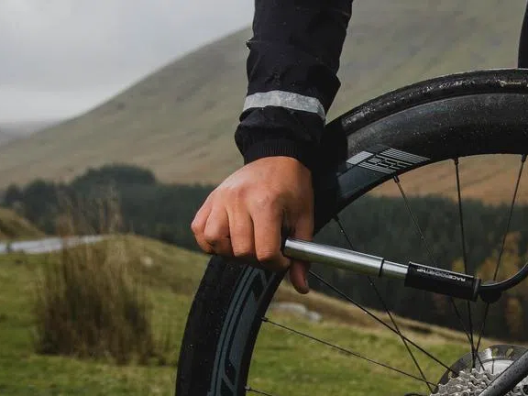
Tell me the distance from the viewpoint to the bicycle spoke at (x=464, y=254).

1.064 meters

